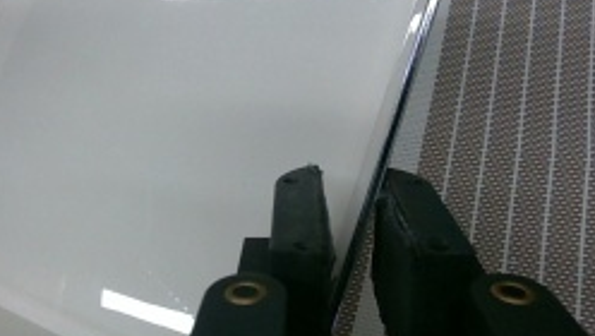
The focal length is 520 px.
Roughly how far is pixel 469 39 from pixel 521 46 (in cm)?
2.3

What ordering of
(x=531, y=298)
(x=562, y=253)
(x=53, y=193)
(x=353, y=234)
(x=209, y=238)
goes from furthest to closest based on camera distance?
1. (x=562, y=253)
2. (x=53, y=193)
3. (x=209, y=238)
4. (x=353, y=234)
5. (x=531, y=298)

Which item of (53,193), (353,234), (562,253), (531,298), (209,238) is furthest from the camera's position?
(562,253)

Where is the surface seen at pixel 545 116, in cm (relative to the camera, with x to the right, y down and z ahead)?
(10.4, -2.2, 21.7)

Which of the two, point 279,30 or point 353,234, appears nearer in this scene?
point 353,234

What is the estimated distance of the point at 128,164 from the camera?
0.137m

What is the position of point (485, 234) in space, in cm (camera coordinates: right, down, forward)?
(7.2, 2.5, 19.7)

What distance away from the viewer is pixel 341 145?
0.115 meters

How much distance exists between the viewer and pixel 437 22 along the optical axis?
24.8cm

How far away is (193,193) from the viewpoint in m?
0.126

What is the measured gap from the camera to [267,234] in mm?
113

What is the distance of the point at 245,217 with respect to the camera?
11.7 centimetres

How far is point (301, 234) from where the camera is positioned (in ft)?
0.260

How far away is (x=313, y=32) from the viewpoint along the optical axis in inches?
5.19

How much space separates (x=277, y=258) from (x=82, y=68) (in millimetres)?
106

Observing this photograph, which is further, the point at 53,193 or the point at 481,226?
the point at 481,226

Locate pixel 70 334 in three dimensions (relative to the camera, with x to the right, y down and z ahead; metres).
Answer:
(-0.054, 0.040, 0.124)

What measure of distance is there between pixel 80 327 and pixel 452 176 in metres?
0.147

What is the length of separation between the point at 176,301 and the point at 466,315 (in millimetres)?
71

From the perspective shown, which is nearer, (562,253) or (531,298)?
(531,298)

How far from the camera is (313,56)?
129mm
